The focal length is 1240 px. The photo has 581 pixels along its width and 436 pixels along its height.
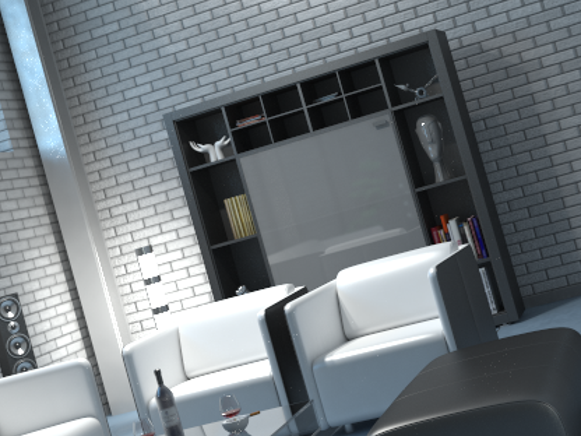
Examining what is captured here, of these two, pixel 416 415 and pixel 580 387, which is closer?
pixel 416 415

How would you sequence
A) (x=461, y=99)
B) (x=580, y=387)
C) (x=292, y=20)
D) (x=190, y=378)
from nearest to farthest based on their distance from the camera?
(x=580, y=387) < (x=190, y=378) < (x=461, y=99) < (x=292, y=20)

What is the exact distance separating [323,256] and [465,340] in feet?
8.27

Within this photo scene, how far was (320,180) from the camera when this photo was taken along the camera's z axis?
26.4ft

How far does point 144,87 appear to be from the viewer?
354 inches

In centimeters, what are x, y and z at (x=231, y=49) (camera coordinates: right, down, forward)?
(-42, -120, 877)

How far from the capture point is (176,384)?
6.46m

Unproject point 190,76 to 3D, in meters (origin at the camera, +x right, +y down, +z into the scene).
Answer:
(-0.72, -1.02, 8.87)

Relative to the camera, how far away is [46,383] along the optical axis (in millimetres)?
6168

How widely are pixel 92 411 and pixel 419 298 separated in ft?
5.56

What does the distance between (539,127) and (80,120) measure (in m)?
3.35

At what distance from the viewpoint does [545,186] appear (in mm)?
8230

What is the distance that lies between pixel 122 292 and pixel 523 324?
3.08 meters

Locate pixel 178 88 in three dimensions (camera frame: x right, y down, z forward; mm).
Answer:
(-811, -934, 8915)

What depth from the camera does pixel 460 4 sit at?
8276mm

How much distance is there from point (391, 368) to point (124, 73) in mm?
4156

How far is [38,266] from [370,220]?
2409mm

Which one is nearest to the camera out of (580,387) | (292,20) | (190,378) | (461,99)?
(580,387)

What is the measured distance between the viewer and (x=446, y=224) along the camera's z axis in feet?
25.9

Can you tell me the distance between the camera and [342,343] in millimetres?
6264

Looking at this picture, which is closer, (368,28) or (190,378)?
(190,378)

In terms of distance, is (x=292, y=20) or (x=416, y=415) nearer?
(x=416, y=415)

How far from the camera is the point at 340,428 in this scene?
6.02 metres
